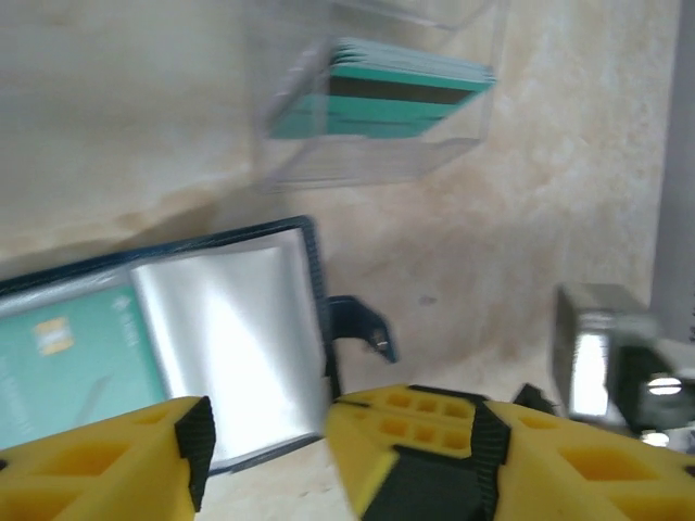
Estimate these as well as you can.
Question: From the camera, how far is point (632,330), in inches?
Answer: Approximately 5.0 in.

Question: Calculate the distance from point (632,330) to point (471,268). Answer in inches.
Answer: About 6.7 in, straight-line.

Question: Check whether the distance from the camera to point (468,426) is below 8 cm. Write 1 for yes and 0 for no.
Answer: 0

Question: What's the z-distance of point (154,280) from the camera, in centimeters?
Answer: I'd say 15.5 cm.

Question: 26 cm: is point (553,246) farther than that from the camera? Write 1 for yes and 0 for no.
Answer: 1

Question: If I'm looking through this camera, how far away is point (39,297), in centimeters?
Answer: Approximately 13.3 cm.

